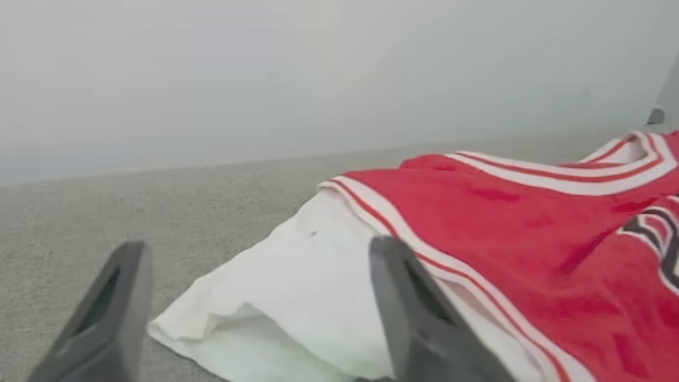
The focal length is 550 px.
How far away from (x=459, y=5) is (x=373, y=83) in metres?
0.102

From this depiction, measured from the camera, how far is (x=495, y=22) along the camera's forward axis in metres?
0.525

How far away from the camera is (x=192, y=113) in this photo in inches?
18.56

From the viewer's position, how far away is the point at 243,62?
0.463 metres

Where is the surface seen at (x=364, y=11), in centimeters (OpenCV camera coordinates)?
(2.1, -15.5, 47.5)

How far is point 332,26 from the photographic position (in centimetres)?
47.2

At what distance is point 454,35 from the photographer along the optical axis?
51.7 cm

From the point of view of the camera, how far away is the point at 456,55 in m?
0.531

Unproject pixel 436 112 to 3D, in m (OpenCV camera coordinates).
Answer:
(0.094, -0.078, 0.559)

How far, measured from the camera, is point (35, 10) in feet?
1.252

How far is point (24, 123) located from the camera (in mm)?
424

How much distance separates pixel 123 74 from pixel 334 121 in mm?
198

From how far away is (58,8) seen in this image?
0.388 m

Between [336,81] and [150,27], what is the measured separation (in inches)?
6.76

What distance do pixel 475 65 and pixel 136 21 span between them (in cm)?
31.7

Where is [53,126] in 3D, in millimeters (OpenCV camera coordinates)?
(-240, -54, 433)

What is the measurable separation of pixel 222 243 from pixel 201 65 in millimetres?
232
